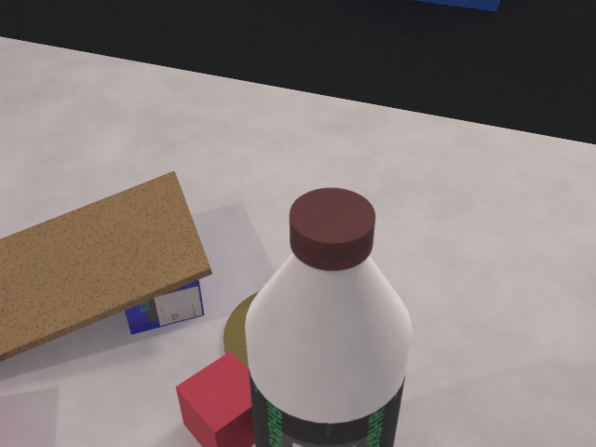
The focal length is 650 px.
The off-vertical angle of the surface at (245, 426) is 0°.
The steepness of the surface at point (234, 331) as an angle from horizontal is 0°.
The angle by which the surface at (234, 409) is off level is 0°.
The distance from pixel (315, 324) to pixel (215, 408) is 13.7cm.
